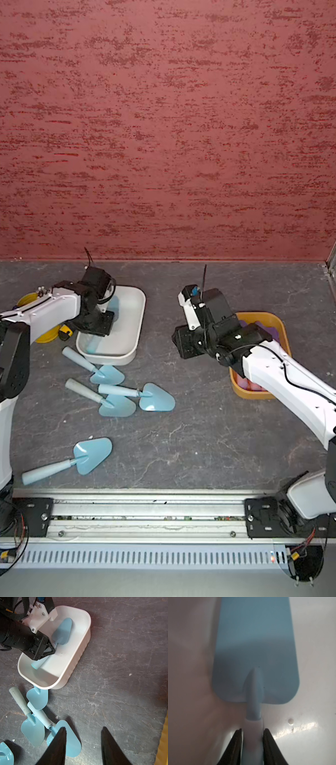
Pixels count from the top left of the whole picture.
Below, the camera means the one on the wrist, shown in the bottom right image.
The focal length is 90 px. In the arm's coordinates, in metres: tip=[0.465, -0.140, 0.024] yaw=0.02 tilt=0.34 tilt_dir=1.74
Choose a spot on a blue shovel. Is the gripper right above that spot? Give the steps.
Blue shovel: at (255, 655)
Spot straight below the gripper: (252, 733)
Offset right in the image ≈ 0.004 m
Offset up in the image ≈ 0.072 m
Image right, in the arm's axes = (cos(yaw), sin(yaw)) = (cos(0.02), sin(0.02)) = (1.000, 0.020)
Image up, in the arm's axes = (-sin(yaw), cos(yaw)) = (-0.020, 1.000)
Move = offset right × image right + offset up × image up = 0.004 × (1.000, 0.020) + 0.072 × (-0.020, 1.000) = (0.003, 0.072) m
Goal = tip + move = (0.465, -0.140) + (0.003, 0.072) = (0.468, -0.068) m
Distance to move = √(0.003² + 0.072²) = 0.072 m
Lined up (within 0.02 m)? 0.072 ≥ 0.02, so no
